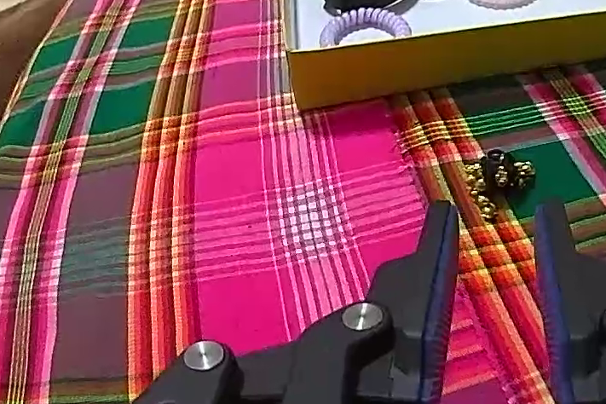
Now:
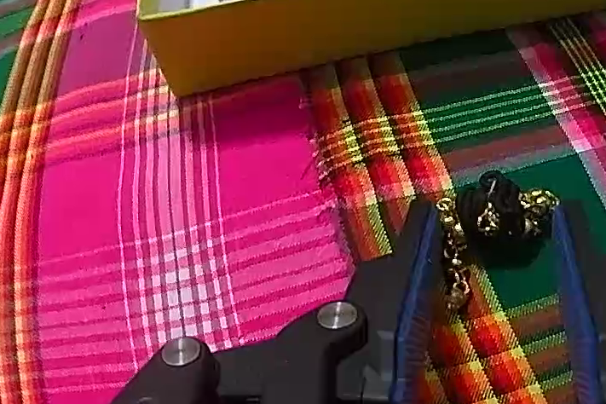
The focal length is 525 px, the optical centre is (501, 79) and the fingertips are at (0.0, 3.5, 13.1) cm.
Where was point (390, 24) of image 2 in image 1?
[443, 67]
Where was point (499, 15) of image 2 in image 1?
[510, 65]
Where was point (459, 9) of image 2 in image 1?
[485, 59]
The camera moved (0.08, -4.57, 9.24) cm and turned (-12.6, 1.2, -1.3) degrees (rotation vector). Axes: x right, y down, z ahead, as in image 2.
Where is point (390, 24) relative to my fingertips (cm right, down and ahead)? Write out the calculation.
Match in image 1: (443, 67)
Lens distortion: small
Without the rotation = (443, 67) rotated by (12.6, -1.2, 1.3) degrees = (432, -53)
Shift in y = -53 - 24 = -77 px
Pixels from centre = -53 - 79 = -132 px
Depth = (focal length × move down - pixels from centre × move ahead) / shift = (525 × (-4.57) - (-132) × 9.24) / (-77) = (-2399.25 - (-1219.68)) / (-77) = -1179.57 / (-77) = 15.3 cm
Right of the camera = (x - centre x) × depth / focal length = (390 - 501) × 15.3 / 525 = -3.2 cm
Down from the camera = (y - centre y) × depth / focal length = (24 - 79) × 15.3 / 525 = -1.6 cm
Offset = (right, down, depth) - fingertips = (-3.2, -1.6, 15.3) - (0.0, 3.5, 13.1) = (-3.2, -5.1, 2.2) cm
If I closed now, would that point be between the fingertips? no
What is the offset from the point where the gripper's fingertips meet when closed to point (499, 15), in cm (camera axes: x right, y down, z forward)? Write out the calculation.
Match in image 1: (510, 65)
Lens distortion: small
Without the rotation = (510, 65) rotated by (12.6, -1.2, 1.3) degrees = (501, -53)
Shift in y = -53 - 15 = -68 px
Pixels from centre = -53 - 79 = -132 px
Depth = (focal length × move down - pixels from centre × move ahead) / shift = (525 × (-4.57) - (-132) × 9.24) / (-68) = (-2399.25 - (-1219.68)) / (-68) = -1179.57 / (-68) = 17.3 cm
Right of the camera = (x - centre x) × depth / focal length = (499 - 501) × 17.3 / 525 = -0.1 cm
Down from the camera = (y - centre y) × depth / focal length = (15 - 79) × 17.3 / 525 = -2.1 cm
Offset = (right, down, depth) - fingertips = (-0.1, -2.1, 17.3) - (0.0, 3.5, 13.1) = (-0.1, -5.6, 4.2) cm
If I closed now, would that point be between the fingertips? no
